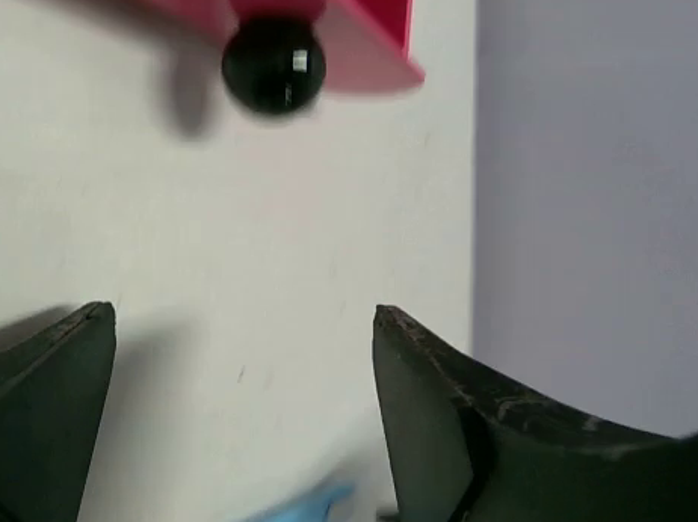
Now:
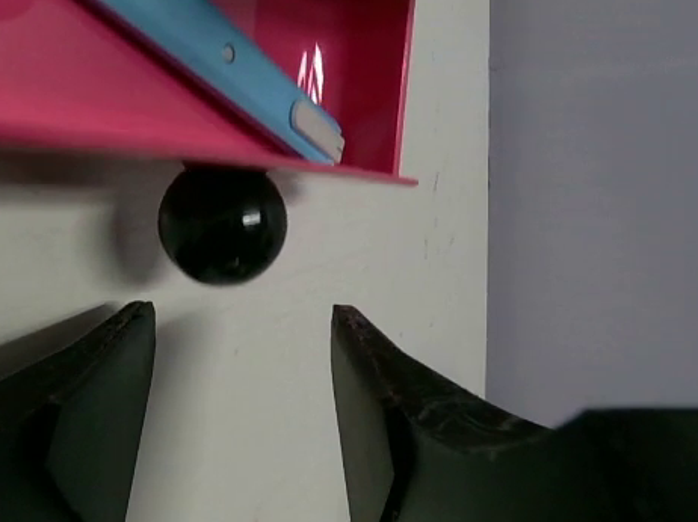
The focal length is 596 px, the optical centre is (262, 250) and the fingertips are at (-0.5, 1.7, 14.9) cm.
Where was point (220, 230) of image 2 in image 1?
[272, 72]
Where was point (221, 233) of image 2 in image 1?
[273, 74]
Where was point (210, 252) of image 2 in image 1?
[263, 89]
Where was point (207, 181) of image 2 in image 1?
[263, 29]
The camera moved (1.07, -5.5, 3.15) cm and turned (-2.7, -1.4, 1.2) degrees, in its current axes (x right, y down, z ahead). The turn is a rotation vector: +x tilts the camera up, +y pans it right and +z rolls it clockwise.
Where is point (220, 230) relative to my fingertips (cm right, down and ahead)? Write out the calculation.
Same point in image 1: (272, 72)
Lens distortion: small
Corrected for the turn = (272, 72) rotated by (2.7, 1.4, -1.2) degrees = (283, 40)
Disparity in y = 40 - 230 = -190 px
Pixels from centre = 40 - 250 = -210 px
Depth = (focal length * move down - pixels from centre * move ahead) / disparity = (596 * (-5.5) - (-210) * 3.15) / (-190) = (-3278 - (-661.5)) / (-190) = -2616.5 / (-190) = 13.8 cm
Right of the camera = (x - centre x) * depth / focal length = (220 - 262) * 13.8 / 596 = -1.0 cm
Down from the camera = (y - centre y) * depth / focal length = (230 - 250) * 13.8 / 596 = -0.5 cm
From the fingertips = (right, down, depth) - fingertips = (-1.0, -0.5, 13.8) - (-0.5, 1.7, 14.9) = (-0.5, -2.2, -1.1) cm
Between the fingers? no
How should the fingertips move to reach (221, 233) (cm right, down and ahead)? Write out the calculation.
Same point in image 1: (273, 74)
Lens distortion: small
Corrected for the turn = (273, 74) rotated by (2.7, 1.4, -1.2) degrees = (284, 43)
Disparity in y = 43 - 233 = -190 px
Pixels from centre = 43 - 250 = -207 px
Depth = (focal length * move down - pixels from centre * move ahead) / disparity = (596 * (-5.5) - (-207) * 3.15) / (-190) = (-3278 - (-652.05)) / (-190) = -2625.95 / (-190) = 13.8 cm
Right of the camera = (x - centre x) * depth / focal length = (221 - 262) * 13.8 / 596 = -0.9 cm
Down from the camera = (y - centre y) * depth / focal length = (233 - 250) * 13.8 / 596 = -0.4 cm
From the fingertips = (right, down, depth) - fingertips = (-0.9, -0.4, 13.8) - (-0.5, 1.7, 14.9) = (-0.4, -2.1, -1.1) cm
Between the fingers? no
